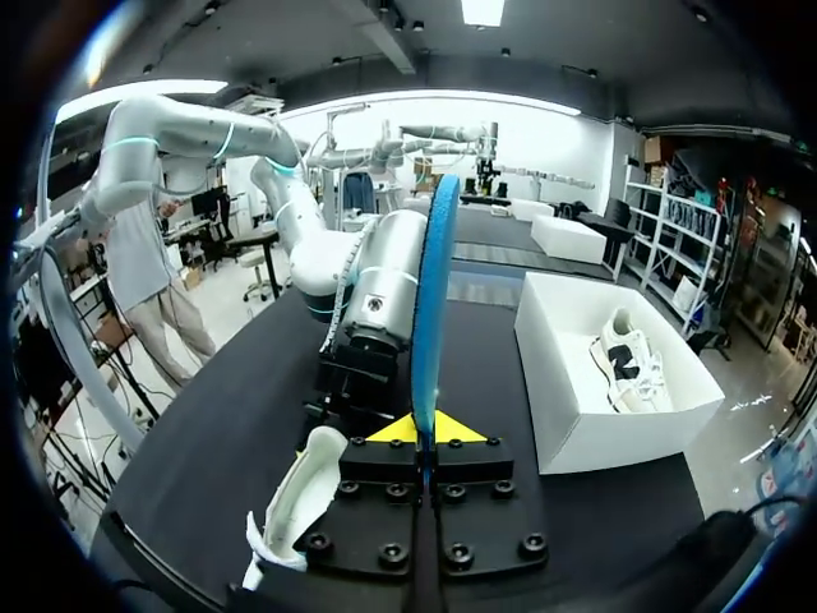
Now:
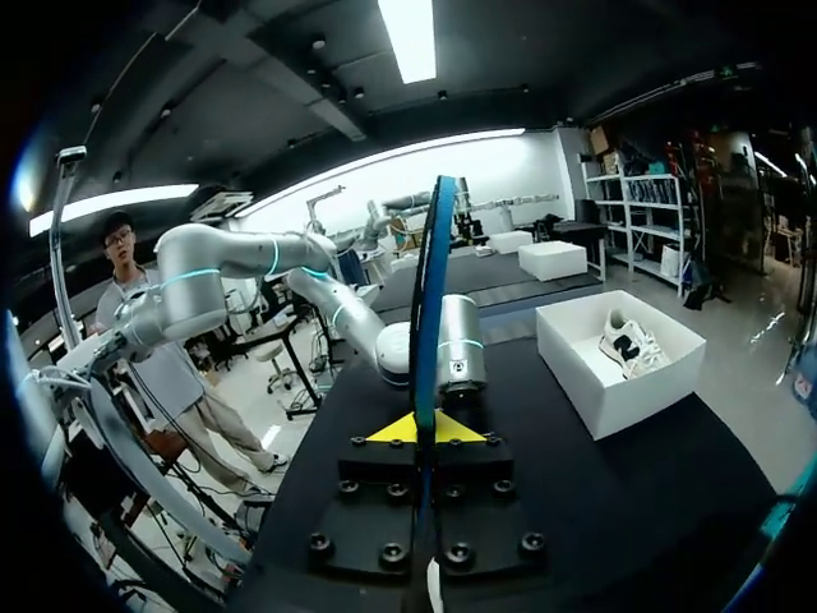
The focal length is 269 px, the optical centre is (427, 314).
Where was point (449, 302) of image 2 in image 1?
[403, 217]
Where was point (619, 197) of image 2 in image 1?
[655, 211]
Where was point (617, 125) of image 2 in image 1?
[675, 143]
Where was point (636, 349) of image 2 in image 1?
[635, 369]
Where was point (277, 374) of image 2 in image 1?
[257, 283]
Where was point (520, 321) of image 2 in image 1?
[508, 287]
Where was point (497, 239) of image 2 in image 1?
[516, 204]
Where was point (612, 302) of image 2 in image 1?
[621, 299]
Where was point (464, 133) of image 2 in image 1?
[517, 95]
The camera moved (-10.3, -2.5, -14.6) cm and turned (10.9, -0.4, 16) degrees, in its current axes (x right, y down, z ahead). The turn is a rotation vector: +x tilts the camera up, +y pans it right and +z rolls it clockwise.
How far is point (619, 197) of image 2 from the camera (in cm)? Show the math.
In image 1: (655, 211)
Lens distortion: too large to triangulate
Estimated depth ≈ 320.3 cm
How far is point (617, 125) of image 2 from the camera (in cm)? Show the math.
In image 1: (675, 143)
Lens distortion: too large to triangulate
Estimated depth ≈ 268.2 cm
